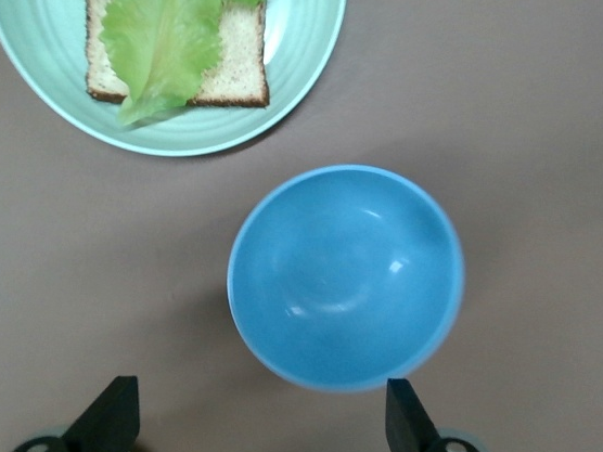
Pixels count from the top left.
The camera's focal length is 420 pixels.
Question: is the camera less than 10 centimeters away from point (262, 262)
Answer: No.

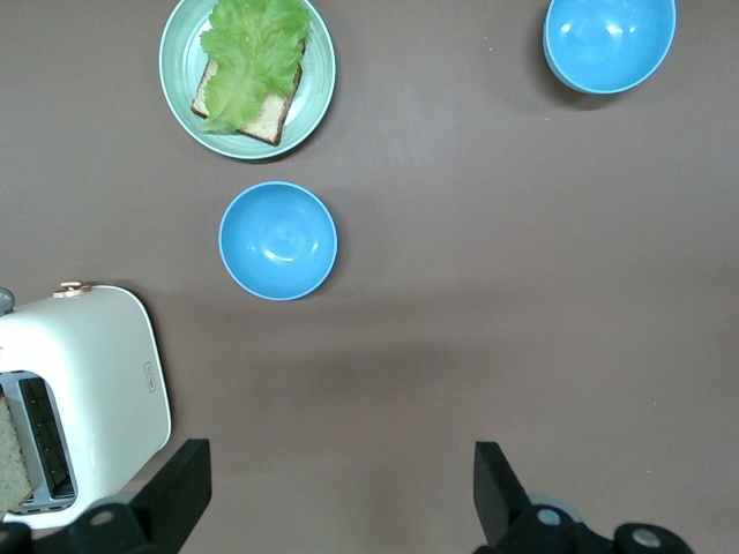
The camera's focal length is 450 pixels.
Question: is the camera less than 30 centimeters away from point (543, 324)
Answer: No.

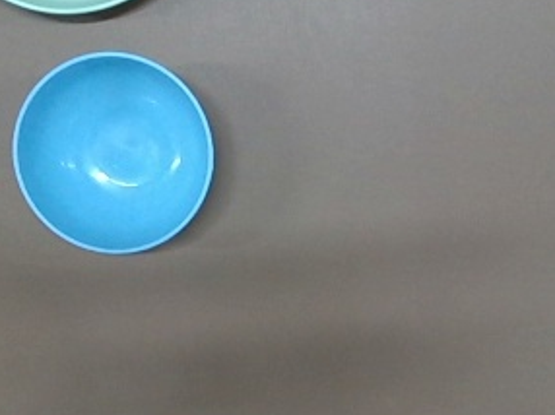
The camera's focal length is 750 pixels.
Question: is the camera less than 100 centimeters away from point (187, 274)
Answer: Yes.

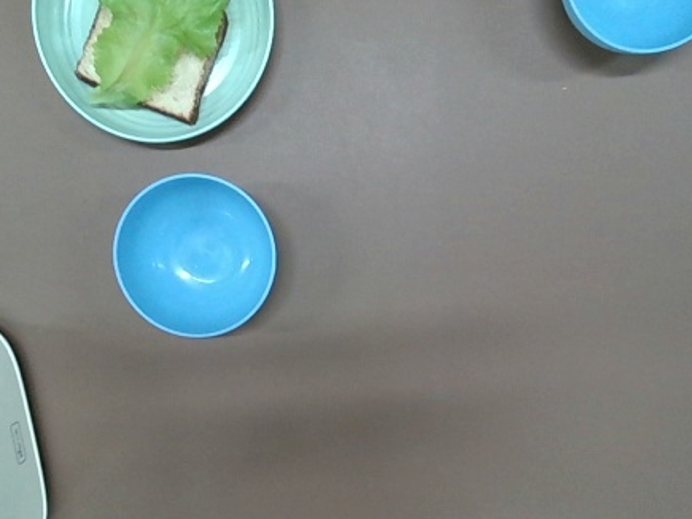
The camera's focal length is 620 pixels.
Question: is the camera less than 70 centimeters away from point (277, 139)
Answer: Yes.

